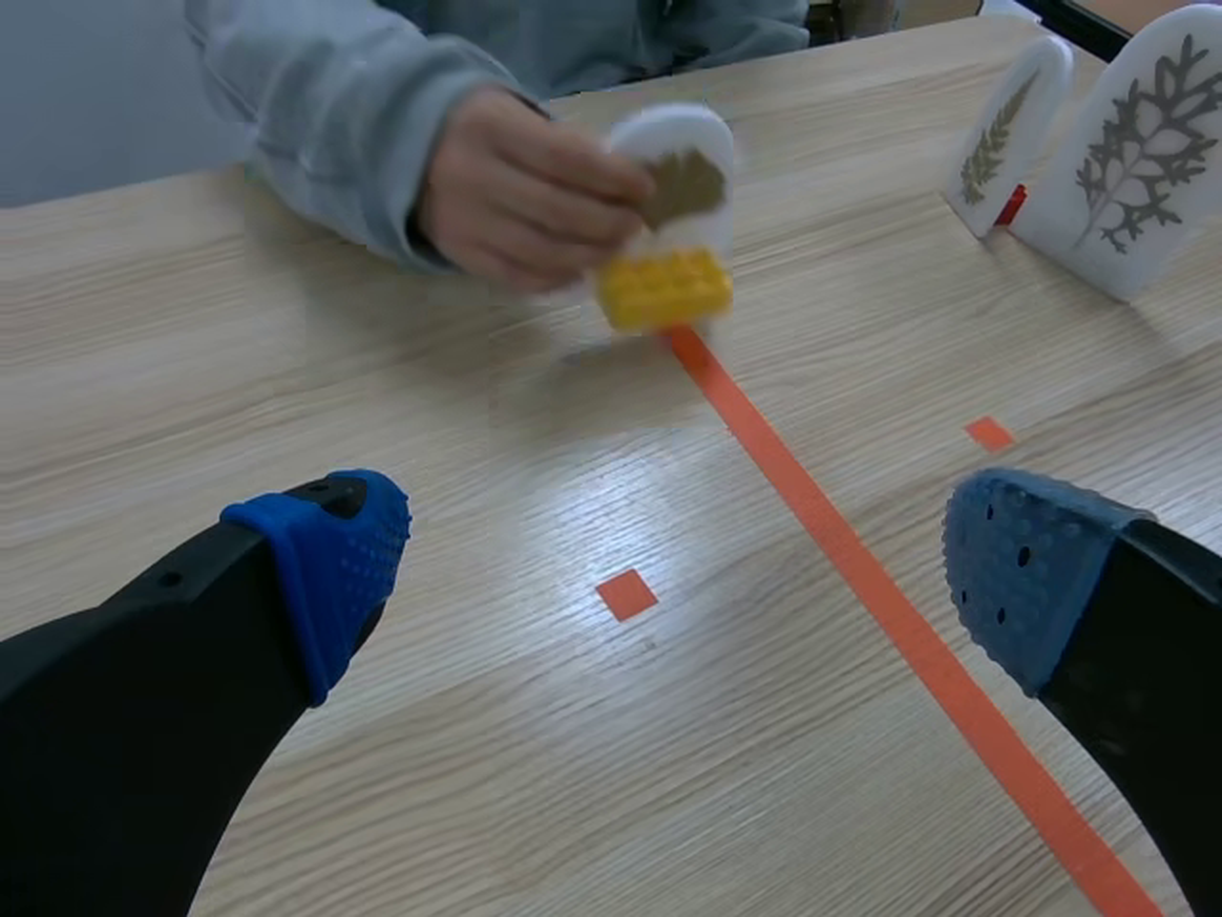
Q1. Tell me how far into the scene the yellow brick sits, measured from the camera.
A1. approx. 37.9 cm

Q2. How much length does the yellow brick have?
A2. approx. 6.9 cm

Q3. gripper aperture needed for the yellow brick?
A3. approx. 3.6 cm

